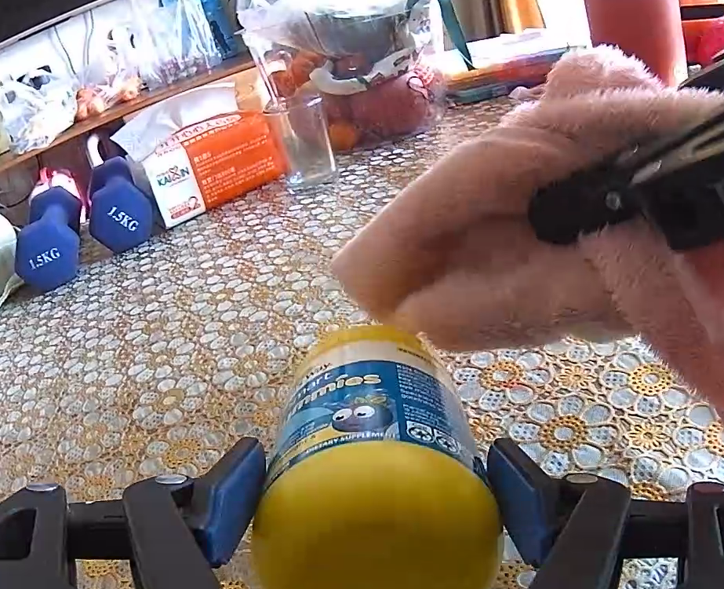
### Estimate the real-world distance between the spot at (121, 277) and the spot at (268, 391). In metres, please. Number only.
0.241

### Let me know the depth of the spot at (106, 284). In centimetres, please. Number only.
46.0

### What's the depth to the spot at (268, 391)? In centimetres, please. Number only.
28.9

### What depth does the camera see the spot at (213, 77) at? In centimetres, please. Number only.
158.2

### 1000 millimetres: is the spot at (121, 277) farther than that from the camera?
no

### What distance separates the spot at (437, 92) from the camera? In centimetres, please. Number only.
60.1

